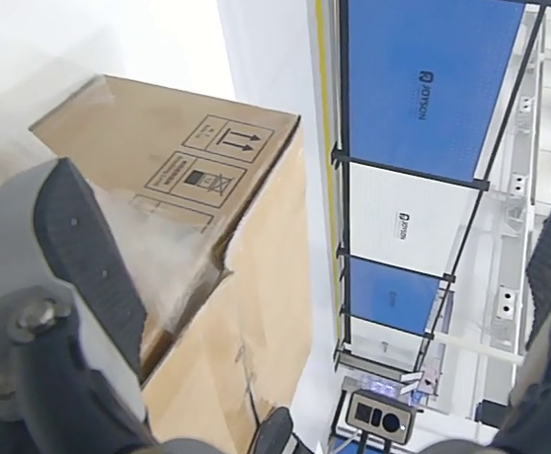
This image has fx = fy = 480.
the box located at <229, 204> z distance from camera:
0.27 m
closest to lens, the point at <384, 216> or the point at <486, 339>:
The point at <384, 216>
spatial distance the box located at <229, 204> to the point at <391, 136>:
3.11 m
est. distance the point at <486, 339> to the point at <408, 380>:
1.15 m
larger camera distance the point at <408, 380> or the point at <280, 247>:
The point at <408, 380>
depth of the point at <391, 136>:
3.19 m
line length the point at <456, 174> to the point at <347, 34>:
1.32 m
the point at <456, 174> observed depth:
3.27 m
